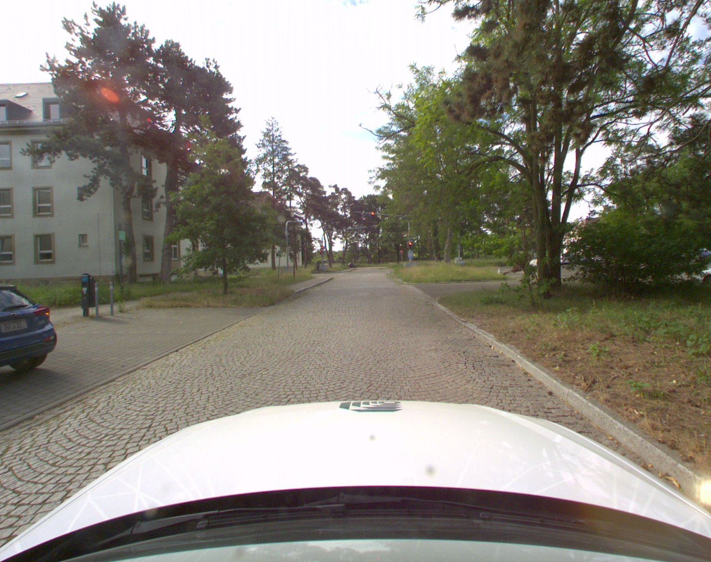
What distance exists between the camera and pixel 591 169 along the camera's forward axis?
1242cm

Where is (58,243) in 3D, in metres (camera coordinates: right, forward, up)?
(-21.78, 27.91, 2.76)

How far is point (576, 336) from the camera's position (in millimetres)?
5635

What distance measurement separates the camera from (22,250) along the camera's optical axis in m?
28.1

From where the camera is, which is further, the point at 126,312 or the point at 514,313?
the point at 126,312

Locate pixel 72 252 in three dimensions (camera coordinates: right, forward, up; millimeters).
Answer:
(-20702, 27891, 2087)

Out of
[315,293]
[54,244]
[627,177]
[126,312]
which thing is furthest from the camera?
[54,244]

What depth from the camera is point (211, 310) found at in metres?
13.8

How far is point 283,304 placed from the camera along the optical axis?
1492 centimetres

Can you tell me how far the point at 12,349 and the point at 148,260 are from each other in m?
29.2

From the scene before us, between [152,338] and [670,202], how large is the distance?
1332 centimetres

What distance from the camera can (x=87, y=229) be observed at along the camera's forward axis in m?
27.7

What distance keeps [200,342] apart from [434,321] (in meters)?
5.48

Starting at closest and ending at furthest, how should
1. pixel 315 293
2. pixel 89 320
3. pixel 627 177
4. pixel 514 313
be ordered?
pixel 514 313 → pixel 627 177 → pixel 89 320 → pixel 315 293

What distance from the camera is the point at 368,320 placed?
9.58 m

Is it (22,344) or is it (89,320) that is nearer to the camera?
(22,344)

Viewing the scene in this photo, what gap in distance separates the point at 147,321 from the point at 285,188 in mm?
47360

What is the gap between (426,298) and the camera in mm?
15140

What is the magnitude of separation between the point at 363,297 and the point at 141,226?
24307 millimetres

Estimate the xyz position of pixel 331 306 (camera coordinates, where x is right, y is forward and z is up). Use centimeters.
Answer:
(-80, 1292, -83)

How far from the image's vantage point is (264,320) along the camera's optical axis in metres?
10.7

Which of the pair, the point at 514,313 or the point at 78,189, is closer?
the point at 514,313

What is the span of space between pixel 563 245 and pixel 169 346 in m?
11.5
